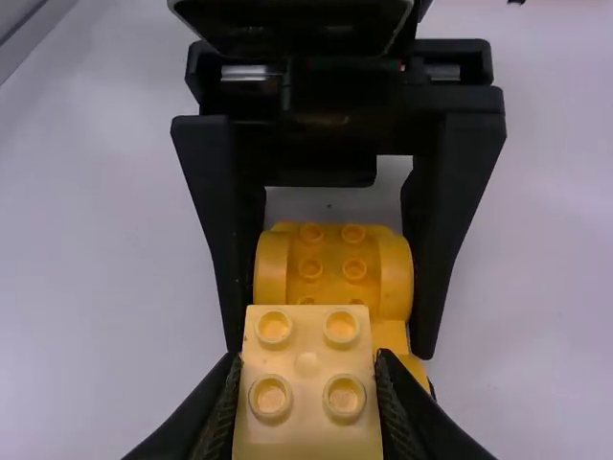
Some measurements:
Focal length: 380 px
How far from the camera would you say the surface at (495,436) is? roughly 12.5 cm
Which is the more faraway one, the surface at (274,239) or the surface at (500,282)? the surface at (500,282)
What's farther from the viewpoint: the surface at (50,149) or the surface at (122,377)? the surface at (50,149)
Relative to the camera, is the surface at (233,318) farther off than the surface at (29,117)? no
